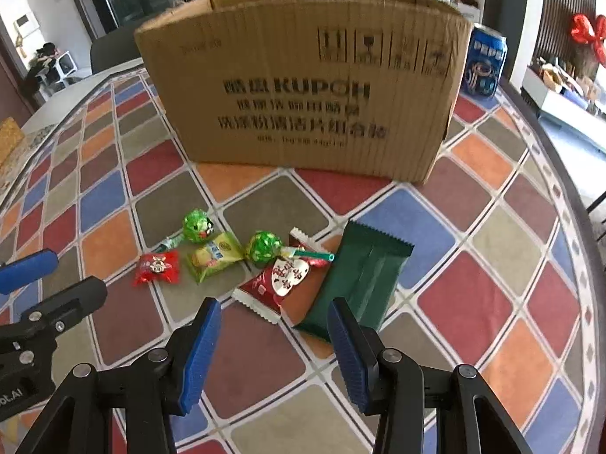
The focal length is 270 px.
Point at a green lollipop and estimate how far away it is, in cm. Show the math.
Location: (264, 246)
Edges: (257, 263), (270, 232)
Span in pixels = sqrt((270 - 257)**2 + (263 - 232)**2) = 34 px
True span ~ 2.3 cm
Depth = focal length * true span / span in pixels = 270 * 2.3 / 34 = 18.3 cm
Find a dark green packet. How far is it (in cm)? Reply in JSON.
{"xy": [363, 272], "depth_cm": 16.8}
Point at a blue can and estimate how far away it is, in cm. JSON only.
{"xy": [483, 80], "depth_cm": 25.2}
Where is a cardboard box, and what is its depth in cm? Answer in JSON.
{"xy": [341, 76], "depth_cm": 14.6}
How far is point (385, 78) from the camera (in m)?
0.137
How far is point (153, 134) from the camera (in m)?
0.317
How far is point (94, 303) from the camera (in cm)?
11.6
